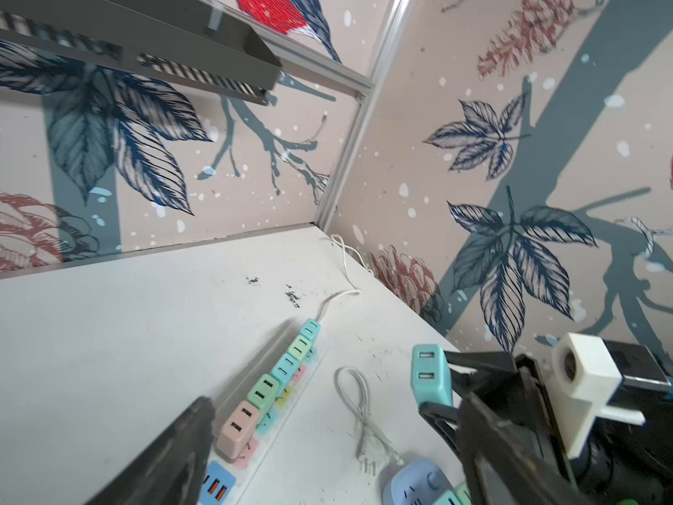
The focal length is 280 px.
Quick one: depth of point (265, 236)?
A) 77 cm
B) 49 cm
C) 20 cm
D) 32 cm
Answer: A
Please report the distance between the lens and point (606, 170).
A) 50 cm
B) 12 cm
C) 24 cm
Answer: A
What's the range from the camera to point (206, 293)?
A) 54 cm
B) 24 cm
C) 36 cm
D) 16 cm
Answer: A
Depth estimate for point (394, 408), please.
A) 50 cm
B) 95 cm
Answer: A
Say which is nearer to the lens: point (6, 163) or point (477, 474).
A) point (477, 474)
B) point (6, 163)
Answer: A
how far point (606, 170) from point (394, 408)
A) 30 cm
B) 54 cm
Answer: B
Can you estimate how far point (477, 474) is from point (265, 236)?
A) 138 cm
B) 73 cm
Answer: B
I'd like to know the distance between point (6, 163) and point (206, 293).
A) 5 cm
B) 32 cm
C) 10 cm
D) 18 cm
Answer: B
